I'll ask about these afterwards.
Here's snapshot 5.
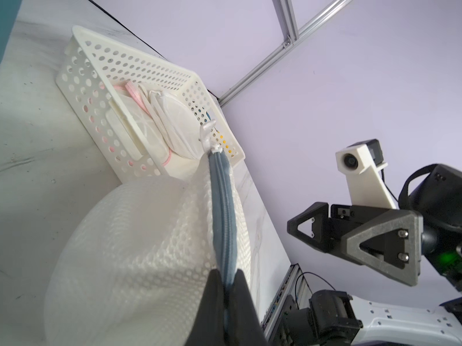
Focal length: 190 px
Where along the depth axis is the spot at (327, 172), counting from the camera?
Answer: Roughly 71.3 cm from the viewpoint.
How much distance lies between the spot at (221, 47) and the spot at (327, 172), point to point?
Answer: It's about 55.7 cm.
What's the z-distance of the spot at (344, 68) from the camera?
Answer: About 69.0 cm.
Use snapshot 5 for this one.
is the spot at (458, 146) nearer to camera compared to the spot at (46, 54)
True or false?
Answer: false
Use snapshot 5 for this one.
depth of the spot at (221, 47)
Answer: The camera is 66.5 cm from the spot at (221, 47).
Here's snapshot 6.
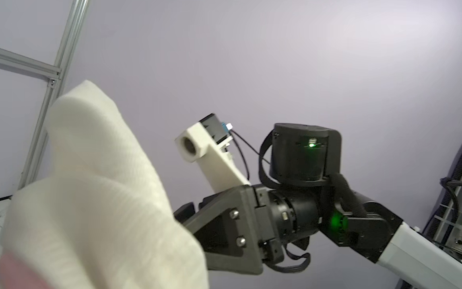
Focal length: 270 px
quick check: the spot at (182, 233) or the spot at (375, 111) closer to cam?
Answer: The spot at (182, 233) is nearer.
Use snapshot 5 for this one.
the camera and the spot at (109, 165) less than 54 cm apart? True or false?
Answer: true
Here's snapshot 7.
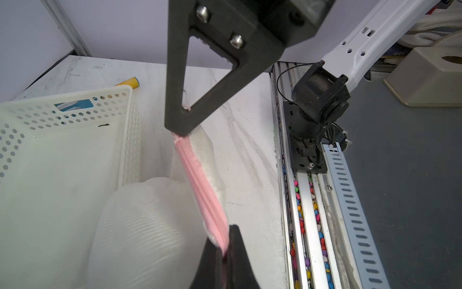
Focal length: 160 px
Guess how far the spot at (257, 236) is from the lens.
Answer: Roughly 27.5 cm from the viewpoint.
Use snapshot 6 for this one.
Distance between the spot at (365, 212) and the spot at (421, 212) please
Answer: Estimated: 46.0 cm.
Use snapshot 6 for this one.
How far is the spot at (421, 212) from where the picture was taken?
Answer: That's 68.7 cm.
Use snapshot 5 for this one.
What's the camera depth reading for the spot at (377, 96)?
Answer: 64.3 cm or so.
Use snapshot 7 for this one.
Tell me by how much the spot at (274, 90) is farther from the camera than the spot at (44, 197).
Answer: Something like 20.8 cm.
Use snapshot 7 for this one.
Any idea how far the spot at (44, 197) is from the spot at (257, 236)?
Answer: It comes to 38.7 cm.
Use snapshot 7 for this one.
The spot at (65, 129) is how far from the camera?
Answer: Approximately 38.0 cm.
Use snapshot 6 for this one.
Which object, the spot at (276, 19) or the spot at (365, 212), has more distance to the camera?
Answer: The spot at (276, 19) is the more distant one.
